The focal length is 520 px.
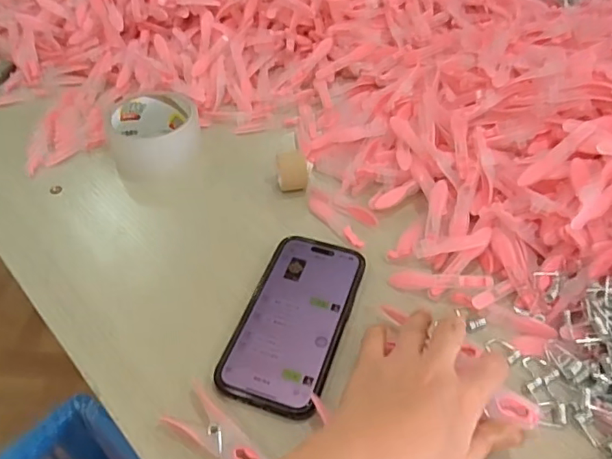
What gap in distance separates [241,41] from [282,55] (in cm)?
5.6

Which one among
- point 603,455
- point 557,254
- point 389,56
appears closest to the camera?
point 603,455

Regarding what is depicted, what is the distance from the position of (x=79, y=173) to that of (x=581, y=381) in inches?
19.07

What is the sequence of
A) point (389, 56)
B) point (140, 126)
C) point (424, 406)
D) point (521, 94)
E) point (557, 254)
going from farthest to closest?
point (389, 56), point (140, 126), point (521, 94), point (557, 254), point (424, 406)

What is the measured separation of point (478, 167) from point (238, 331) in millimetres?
250

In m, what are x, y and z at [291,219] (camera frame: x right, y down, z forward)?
(-0.013, -0.009, 0.480)

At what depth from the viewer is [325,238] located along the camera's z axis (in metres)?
0.459

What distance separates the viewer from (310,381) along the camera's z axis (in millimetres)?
357

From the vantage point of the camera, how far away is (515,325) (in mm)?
391

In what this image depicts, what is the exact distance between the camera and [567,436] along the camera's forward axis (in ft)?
1.114

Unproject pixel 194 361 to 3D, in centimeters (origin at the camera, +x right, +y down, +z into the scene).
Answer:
(-8.1, 9.5, 37.4)

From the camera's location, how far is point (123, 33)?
66.5 cm

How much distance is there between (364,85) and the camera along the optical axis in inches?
24.32

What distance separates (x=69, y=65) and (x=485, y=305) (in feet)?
1.895

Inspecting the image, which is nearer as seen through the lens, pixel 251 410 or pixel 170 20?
pixel 251 410

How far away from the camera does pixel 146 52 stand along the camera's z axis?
0.643 metres

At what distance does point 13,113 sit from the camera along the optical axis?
2.003 ft

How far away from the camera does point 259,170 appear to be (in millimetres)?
533

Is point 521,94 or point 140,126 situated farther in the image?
point 140,126

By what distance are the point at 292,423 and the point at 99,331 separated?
16.2cm

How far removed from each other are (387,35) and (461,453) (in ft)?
1.696

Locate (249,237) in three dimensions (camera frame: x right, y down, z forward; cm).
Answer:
(-5.0, 0.7, 46.5)

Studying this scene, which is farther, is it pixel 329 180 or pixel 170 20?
pixel 170 20
